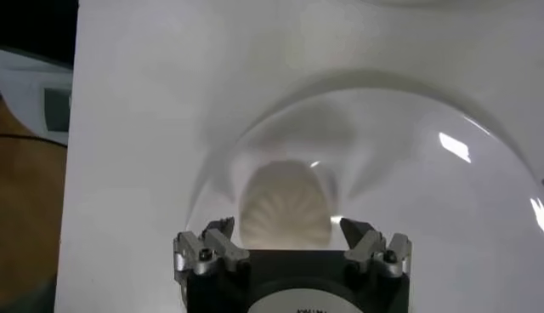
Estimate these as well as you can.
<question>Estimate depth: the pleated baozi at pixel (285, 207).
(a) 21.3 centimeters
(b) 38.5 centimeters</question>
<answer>a</answer>
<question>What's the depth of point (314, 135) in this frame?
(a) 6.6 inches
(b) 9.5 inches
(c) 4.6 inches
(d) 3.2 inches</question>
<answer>b</answer>
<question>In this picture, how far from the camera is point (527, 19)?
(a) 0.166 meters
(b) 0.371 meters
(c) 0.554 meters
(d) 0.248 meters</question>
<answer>d</answer>
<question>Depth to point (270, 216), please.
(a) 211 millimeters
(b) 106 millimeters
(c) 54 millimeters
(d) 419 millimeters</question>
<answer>a</answer>
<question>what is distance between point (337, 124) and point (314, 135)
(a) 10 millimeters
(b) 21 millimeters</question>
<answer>b</answer>
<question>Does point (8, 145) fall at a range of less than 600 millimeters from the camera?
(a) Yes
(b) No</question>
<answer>b</answer>
